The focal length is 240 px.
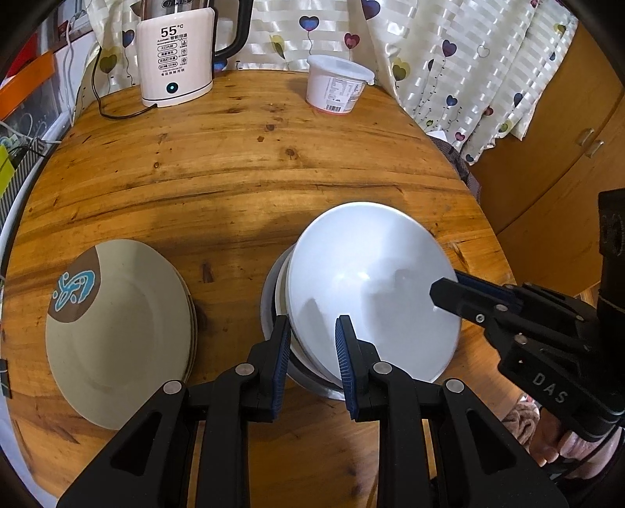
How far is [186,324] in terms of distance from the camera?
14.3 cm

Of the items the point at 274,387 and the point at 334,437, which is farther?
the point at 334,437

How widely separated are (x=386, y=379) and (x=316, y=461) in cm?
14.3

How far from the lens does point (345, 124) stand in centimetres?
35.4

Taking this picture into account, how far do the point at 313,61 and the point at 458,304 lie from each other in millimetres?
394

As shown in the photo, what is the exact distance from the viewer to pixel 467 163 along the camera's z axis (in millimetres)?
804

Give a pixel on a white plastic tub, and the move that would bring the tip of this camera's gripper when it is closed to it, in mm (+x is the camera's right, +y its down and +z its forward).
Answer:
(336,84), offset (41, -318, 175)

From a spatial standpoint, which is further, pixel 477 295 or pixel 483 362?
pixel 483 362

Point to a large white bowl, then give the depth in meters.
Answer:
(367,289), 0.168 meters

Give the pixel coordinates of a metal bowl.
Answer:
[270,314]

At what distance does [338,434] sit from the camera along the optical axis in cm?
15.8

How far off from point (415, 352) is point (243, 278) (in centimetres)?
14.8

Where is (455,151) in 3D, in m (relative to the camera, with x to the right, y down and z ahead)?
(0.502, -0.385, 0.656)

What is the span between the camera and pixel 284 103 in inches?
13.83

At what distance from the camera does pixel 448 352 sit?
0.396 feet

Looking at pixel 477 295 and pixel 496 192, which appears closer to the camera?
pixel 477 295

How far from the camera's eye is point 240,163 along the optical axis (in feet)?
0.86

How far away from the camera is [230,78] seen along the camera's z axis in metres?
0.38

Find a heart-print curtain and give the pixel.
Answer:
(449,59)

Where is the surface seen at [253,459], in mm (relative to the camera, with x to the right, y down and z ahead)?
(-44, 153, 136)

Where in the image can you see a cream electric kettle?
(176,59)

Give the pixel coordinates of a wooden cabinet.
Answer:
[566,156]

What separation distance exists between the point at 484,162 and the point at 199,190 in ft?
3.55
